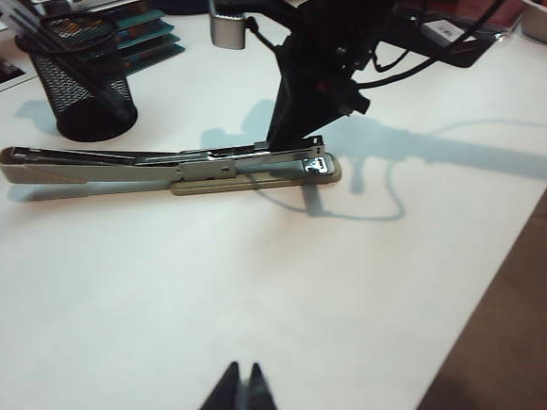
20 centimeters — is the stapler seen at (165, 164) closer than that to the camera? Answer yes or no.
No.

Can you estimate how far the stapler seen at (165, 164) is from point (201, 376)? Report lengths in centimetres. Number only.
18.5

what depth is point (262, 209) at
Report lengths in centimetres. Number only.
38.1

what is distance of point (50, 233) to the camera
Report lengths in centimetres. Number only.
36.1

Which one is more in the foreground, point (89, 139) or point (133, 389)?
point (133, 389)

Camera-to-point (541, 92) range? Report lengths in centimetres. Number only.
51.7

